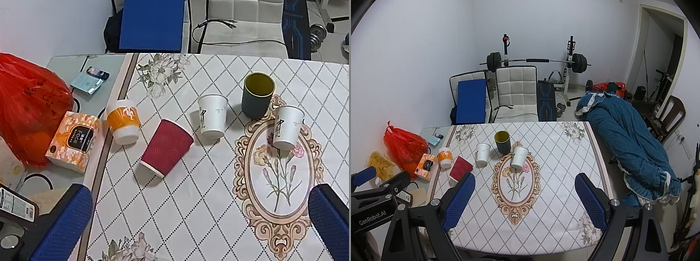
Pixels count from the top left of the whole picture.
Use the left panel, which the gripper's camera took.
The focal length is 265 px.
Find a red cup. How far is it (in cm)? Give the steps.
Location: (166, 146)
Opposite edges: (152, 169), (180, 126)
Span in the image = sqrt((180 - 152)**2 + (169 - 126)**2) = 51 px
Real span ~ 10.3 cm
Distance from the camera = focal length * real span / span in the image = 265 * 10.3 / 51 = 53.5 cm
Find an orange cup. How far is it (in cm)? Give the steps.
Location: (123, 122)
Opposite edges: (115, 103), (133, 144)
Span in the image = sqrt((133 - 115)**2 + (144 - 103)**2) = 45 px
Real span ~ 10.0 cm
Distance from the camera = focal length * real span / span in the image = 265 * 10.0 / 45 = 58.9 cm
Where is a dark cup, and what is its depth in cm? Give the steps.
Location: (258, 94)
Opposite edges: (254, 119), (260, 72)
Span in the image = sqrt((260 - 254)**2 + (119 - 72)**2) = 47 px
Real span ~ 11.1 cm
Distance from the camera = focal length * real span / span in the image = 265 * 11.1 / 47 = 62.6 cm
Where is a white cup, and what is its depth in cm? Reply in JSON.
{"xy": [212, 114], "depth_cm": 57.3}
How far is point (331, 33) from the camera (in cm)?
191.2
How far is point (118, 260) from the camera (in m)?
0.445
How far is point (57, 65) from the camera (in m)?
0.774
